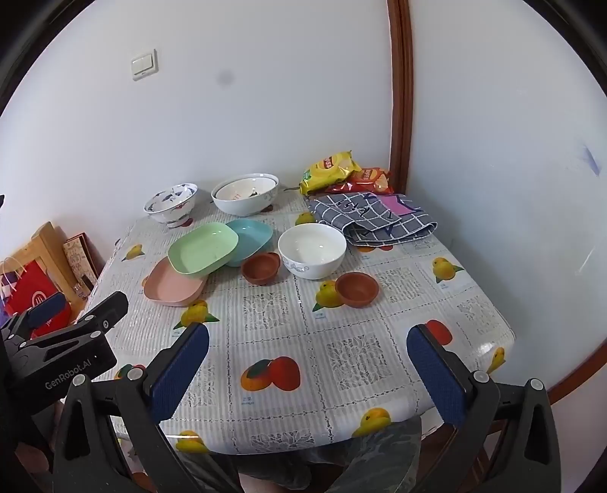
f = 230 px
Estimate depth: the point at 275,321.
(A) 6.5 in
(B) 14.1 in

(B) 14.1 in

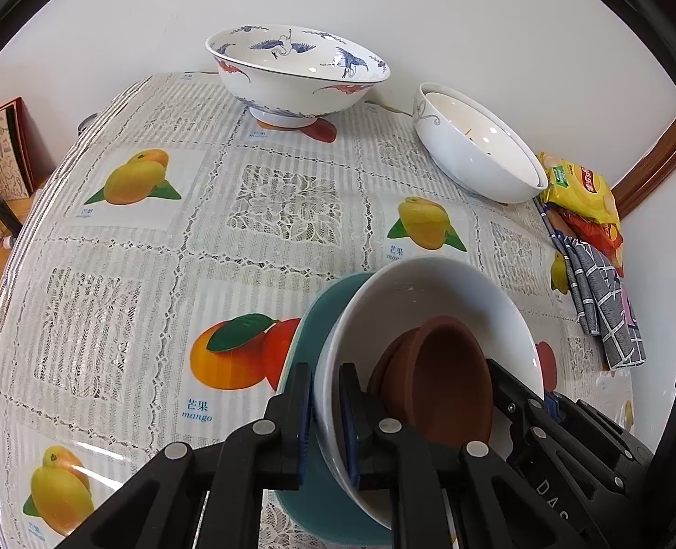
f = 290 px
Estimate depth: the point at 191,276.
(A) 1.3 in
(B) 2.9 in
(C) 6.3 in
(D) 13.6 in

(C) 6.3 in

